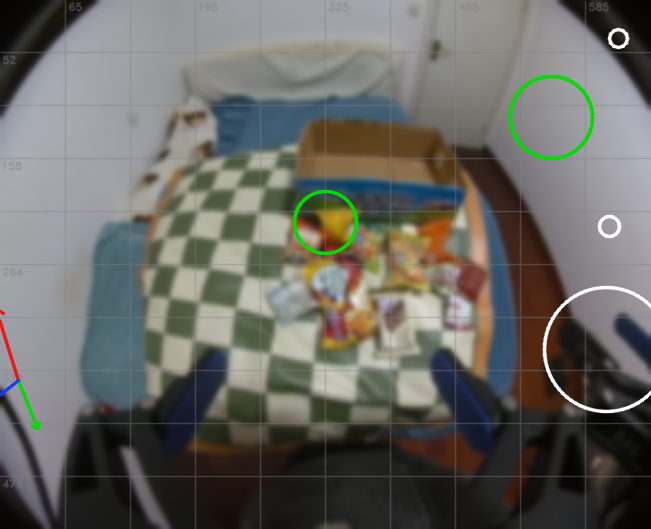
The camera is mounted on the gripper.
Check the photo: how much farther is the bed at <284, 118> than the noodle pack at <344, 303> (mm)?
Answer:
935 millimeters
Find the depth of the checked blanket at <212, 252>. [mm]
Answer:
512 millimeters
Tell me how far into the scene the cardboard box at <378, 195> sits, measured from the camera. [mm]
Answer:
446 millimeters
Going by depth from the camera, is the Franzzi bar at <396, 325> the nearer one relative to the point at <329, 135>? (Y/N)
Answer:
Y
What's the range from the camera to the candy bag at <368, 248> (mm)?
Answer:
482 millimeters
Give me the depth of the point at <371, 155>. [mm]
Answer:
636 millimeters
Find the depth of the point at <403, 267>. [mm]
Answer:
445 millimeters
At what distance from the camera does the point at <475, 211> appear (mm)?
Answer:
506 millimeters
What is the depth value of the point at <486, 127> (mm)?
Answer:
1767 millimeters
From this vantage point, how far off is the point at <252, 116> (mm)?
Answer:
1389 millimeters
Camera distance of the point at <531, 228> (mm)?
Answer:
1579 millimeters
